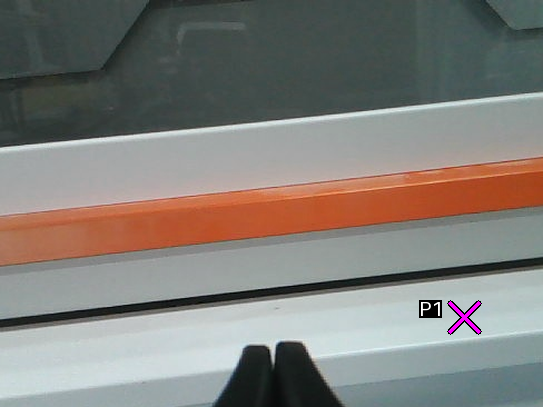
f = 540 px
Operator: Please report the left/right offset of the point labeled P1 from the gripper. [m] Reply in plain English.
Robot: The arm's lateral step to align the jaws with the point labeled P1 is 0.107 m to the right.
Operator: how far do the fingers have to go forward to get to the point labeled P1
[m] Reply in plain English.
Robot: Ignoring sideways offset, the point labeled P1 is ahead of the fingertips along the gripper's axis by 0.159 m.
